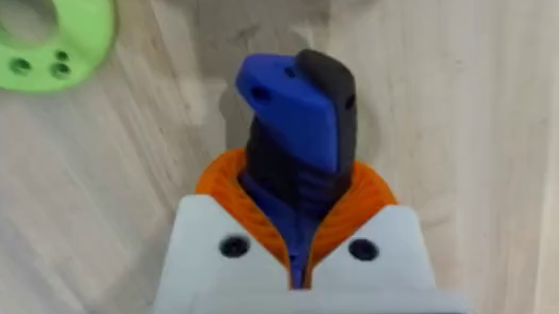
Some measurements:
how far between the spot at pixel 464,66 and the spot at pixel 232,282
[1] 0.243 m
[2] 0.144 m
[1]
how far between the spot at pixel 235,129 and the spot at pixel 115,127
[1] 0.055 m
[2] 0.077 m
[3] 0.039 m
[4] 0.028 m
[2]
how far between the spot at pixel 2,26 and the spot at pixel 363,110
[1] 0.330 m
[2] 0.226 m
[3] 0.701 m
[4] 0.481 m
[2]
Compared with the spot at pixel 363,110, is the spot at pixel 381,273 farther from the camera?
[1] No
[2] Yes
[1]
